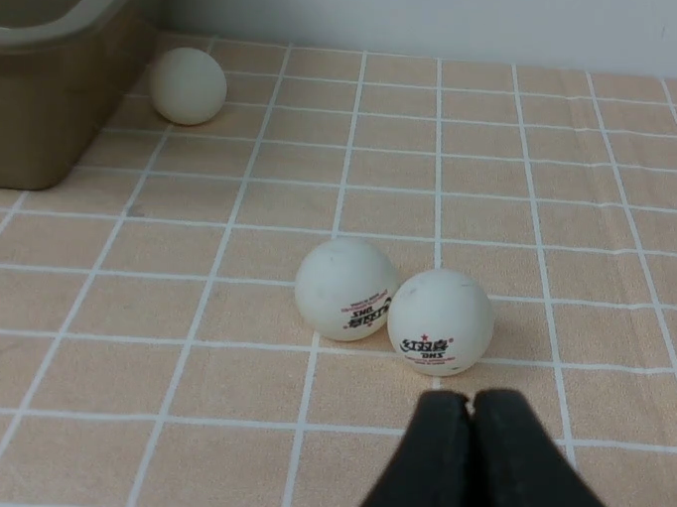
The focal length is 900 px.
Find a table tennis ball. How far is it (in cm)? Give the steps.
Position in the image: (186, 74)
Edge pixels: (187, 48), (187, 124)
Apparent size = 124 − 48 = 76 px
Real size ≈ 3.9 cm
Distance = focal length × real size ÷ apparent size = 900 × 3.9 ÷ 76 = 46.2 cm
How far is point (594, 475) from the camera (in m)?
0.309
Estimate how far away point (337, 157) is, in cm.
46.8
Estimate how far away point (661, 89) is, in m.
0.570
